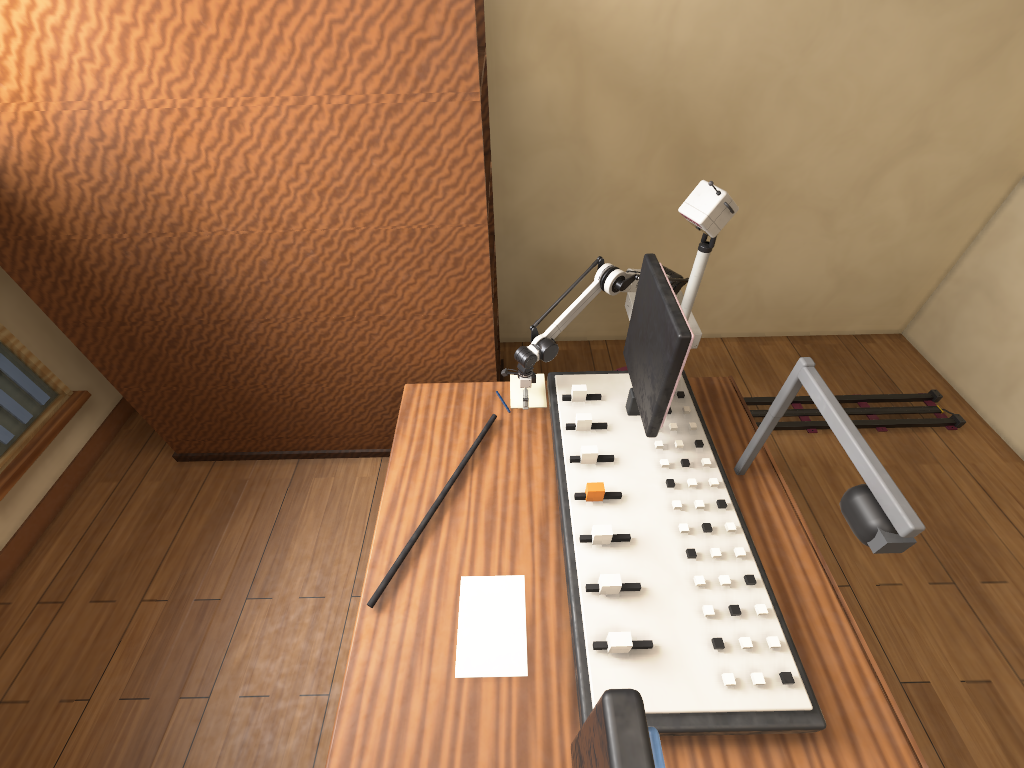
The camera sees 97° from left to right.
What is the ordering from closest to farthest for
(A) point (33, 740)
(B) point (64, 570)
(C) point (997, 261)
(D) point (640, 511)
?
(D) point (640, 511) < (A) point (33, 740) < (B) point (64, 570) < (C) point (997, 261)

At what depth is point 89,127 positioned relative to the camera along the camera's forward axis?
58.50 inches

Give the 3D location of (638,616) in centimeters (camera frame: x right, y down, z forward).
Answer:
(38.4, 70.6, 137.1)

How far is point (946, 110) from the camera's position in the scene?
7.967ft

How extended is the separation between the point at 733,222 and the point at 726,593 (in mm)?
2343

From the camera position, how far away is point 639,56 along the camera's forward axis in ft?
7.33

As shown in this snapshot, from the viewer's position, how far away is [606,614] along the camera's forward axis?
1.38 m

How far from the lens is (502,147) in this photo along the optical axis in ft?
8.29

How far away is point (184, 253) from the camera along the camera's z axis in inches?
71.54

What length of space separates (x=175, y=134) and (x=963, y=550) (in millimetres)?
3953

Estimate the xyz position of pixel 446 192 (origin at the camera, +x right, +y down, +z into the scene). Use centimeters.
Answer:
(-24.0, -70.3, 165.7)

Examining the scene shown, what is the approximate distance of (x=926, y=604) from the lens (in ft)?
7.11

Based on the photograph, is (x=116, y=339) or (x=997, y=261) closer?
(x=116, y=339)

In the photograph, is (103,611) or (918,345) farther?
(918,345)

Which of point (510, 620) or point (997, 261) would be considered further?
point (997, 261)

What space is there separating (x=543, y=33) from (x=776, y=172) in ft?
5.07

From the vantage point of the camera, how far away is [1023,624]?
2.10 meters

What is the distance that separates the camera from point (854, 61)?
2.26 m

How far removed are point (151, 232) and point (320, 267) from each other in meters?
0.62

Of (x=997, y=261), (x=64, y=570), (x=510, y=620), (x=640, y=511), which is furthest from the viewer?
(x=997, y=261)

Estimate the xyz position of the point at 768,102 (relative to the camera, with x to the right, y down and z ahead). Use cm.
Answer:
(135.7, -149.0, 238.9)

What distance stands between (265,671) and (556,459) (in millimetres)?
1630

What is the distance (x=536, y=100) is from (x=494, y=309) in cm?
113.4
